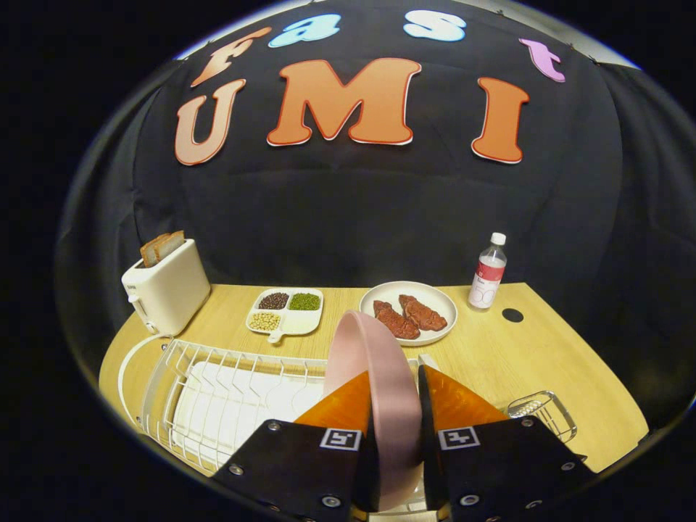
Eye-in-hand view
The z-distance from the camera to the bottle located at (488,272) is 15.9 inches.
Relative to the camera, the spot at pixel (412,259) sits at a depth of 23.6 inches.
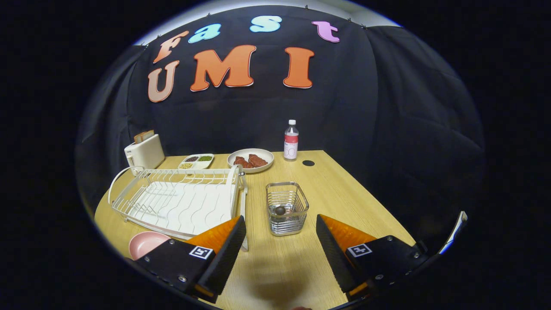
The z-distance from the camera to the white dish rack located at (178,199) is 12.9 inches.
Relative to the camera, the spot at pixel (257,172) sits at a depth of 20.1 inches.
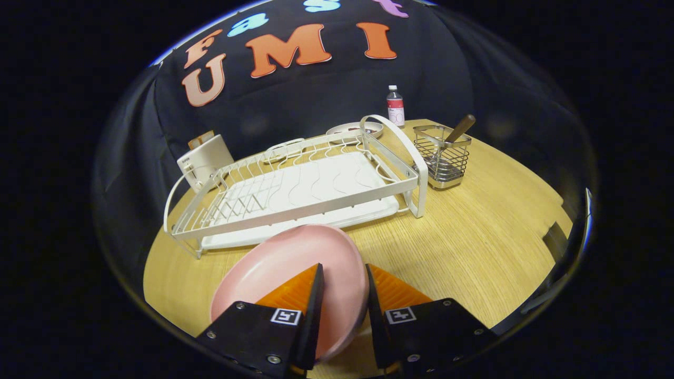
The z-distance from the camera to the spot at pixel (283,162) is 19.0 inches.
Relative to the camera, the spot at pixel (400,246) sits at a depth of 7.8 inches.
